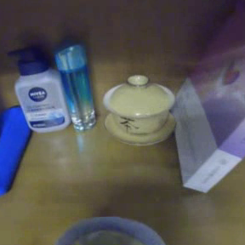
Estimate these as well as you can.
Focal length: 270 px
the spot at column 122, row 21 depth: 0.296 meters.
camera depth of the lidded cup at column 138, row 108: 0.288 meters.
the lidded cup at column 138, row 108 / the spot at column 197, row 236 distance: 0.156 meters.
